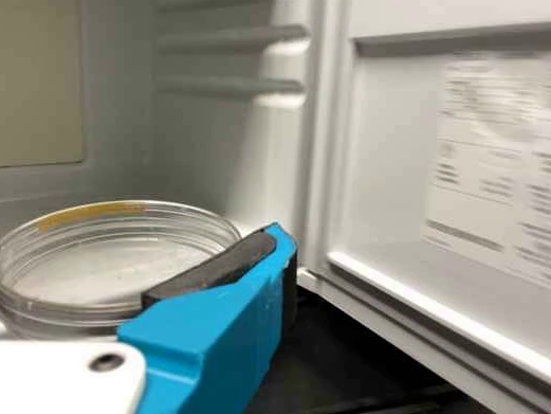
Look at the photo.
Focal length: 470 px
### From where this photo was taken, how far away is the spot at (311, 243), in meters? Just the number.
0.462

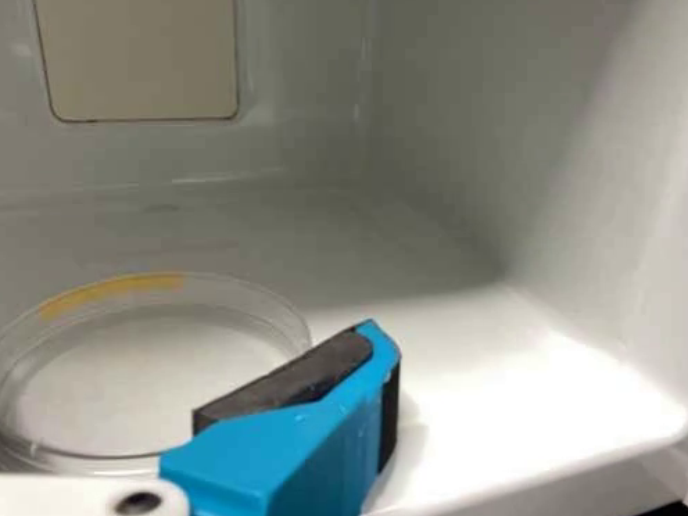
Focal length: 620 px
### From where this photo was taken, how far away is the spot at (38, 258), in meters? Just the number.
0.335

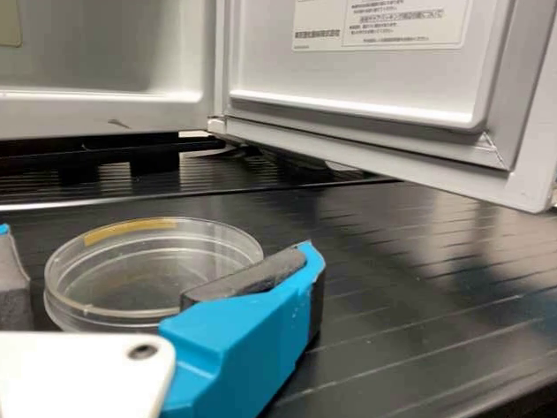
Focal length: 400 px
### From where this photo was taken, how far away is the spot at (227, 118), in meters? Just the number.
0.459

